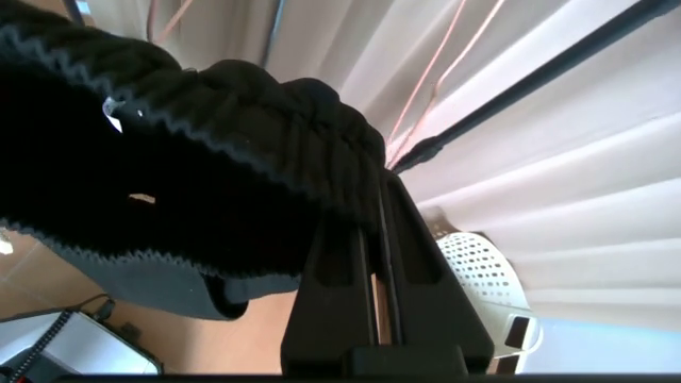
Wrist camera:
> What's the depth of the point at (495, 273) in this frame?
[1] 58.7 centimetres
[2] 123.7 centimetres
2
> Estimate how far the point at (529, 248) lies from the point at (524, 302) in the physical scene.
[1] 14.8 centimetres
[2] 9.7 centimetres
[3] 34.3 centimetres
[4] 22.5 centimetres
4
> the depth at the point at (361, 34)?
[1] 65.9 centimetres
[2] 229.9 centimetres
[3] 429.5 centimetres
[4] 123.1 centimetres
1
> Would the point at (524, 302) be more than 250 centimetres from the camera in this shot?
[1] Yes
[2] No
2
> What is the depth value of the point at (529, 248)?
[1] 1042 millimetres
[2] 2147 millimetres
1
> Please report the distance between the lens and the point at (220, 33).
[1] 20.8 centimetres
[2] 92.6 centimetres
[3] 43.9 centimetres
2
